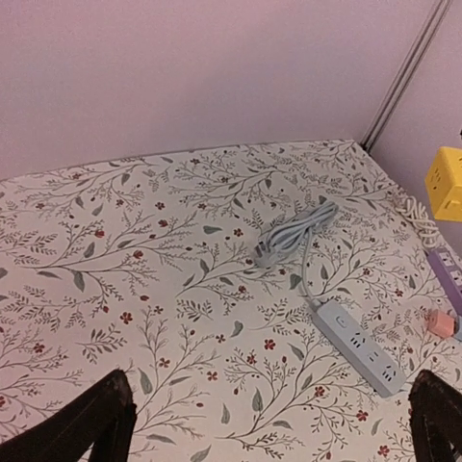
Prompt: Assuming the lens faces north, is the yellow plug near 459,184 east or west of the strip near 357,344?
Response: east

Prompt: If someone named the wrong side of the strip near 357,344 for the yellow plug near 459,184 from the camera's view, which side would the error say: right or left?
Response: left

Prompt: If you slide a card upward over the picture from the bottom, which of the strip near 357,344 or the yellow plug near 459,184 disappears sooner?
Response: the strip

